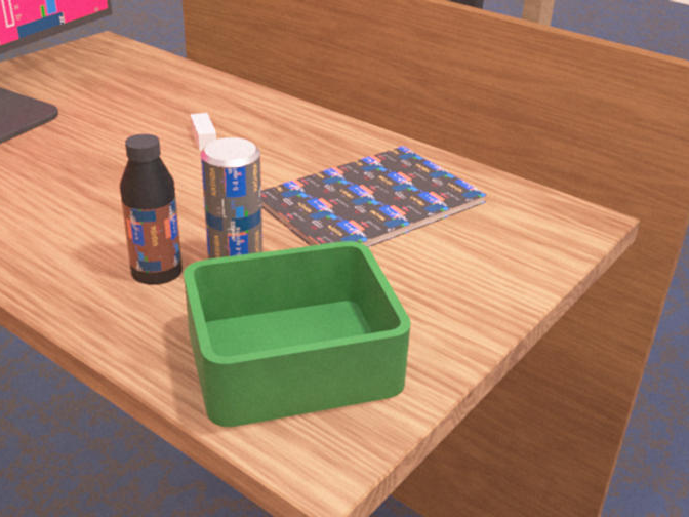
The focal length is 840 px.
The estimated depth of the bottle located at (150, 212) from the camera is 0.752 m.
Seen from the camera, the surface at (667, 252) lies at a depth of 1.117 m.
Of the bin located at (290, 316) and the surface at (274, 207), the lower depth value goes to the bin located at (290, 316).
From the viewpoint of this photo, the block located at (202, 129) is 1.030 m away.
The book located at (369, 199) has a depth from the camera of 0.925 m.
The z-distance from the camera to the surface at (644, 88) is 1.043 m.
